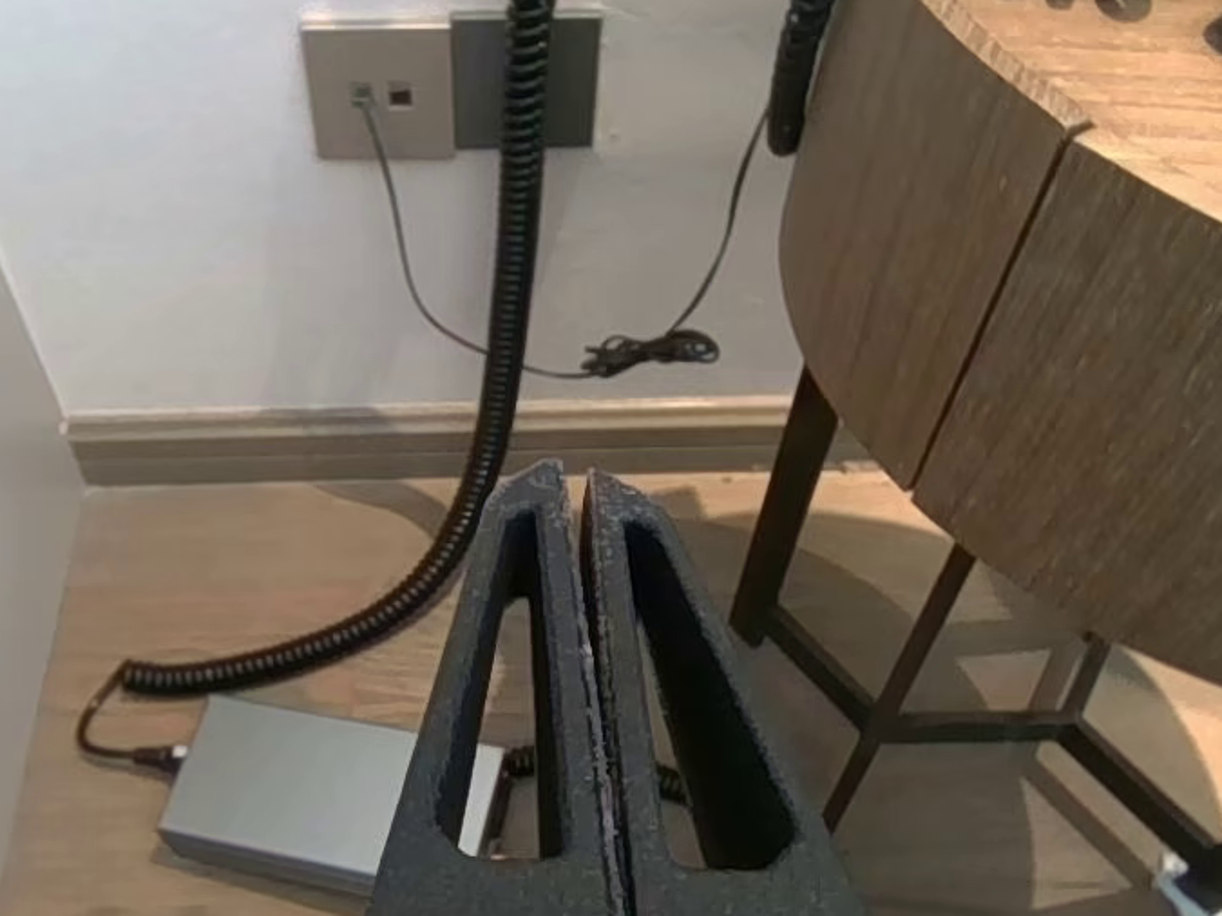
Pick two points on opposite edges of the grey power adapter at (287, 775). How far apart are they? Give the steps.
Real span ≈ 11.2 cm
Edges: (267, 874), (301, 711)
Span in pixels = √((301 − 267)² + (874 − 711)²) = 167 px
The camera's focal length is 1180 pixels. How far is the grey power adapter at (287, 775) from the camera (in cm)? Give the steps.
Distance from the camera = focal length × real span ÷ span in pixels = 1180 × 11.2 ÷ 167 = 79.1 cm
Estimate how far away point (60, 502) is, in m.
0.945
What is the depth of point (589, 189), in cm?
77.8
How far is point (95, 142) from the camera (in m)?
0.743
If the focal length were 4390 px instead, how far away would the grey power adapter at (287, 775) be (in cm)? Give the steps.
Distance from the camera = focal length × real span ÷ span in pixels = 4390 × 11.2 ÷ 167 = 294.4 cm
